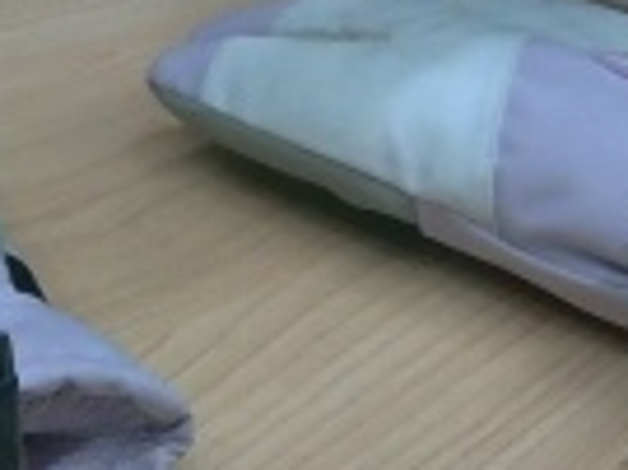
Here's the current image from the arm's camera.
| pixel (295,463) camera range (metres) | 0.188 |
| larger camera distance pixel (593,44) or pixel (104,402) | pixel (593,44) |
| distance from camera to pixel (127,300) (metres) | 0.237 |
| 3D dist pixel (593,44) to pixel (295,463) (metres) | 0.135 |
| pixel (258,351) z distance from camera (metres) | 0.219 |
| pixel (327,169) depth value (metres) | 0.246 |
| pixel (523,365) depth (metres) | 0.212 |
